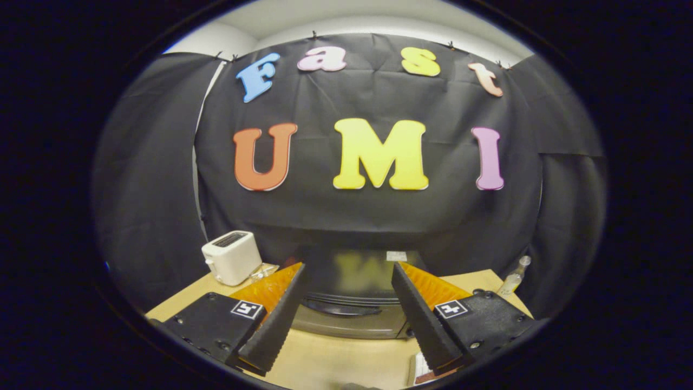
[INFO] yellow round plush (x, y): Yellow round plush not found
[INFO] toaster oven pixel: (352, 303)
[INFO] farther from lens, the spot at pixel (466, 288) or the spot at pixel (407, 311): spot at pixel (466, 288)
[INFO] pixel of the white toaster: (231, 256)
[INFO] range to the spot at pixel (465, 95) (inches): 20.2
